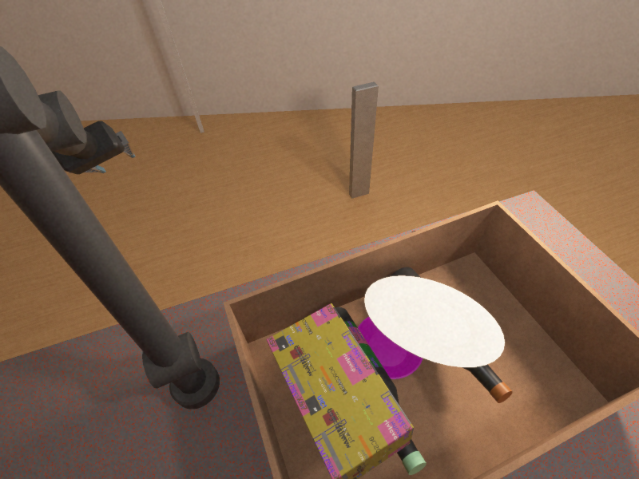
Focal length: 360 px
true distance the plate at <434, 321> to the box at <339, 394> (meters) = 0.236
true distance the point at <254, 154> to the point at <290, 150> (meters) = 0.267
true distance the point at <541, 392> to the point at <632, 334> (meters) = 0.190
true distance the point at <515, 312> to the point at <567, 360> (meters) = 0.125
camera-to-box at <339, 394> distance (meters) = 0.498
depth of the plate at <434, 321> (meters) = 0.640
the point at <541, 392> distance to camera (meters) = 0.683
